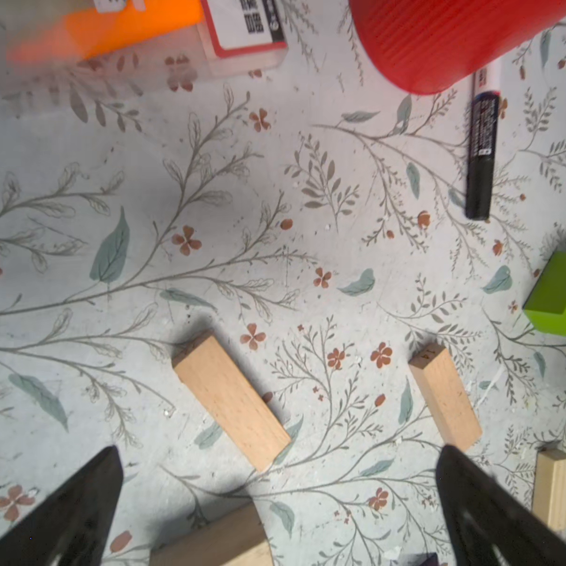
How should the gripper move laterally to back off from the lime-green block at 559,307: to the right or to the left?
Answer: Left.
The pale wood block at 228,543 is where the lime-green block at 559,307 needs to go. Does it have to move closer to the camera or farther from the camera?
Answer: Closer.
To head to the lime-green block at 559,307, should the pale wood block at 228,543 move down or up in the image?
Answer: Up.
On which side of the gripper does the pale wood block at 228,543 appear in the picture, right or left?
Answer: Left.
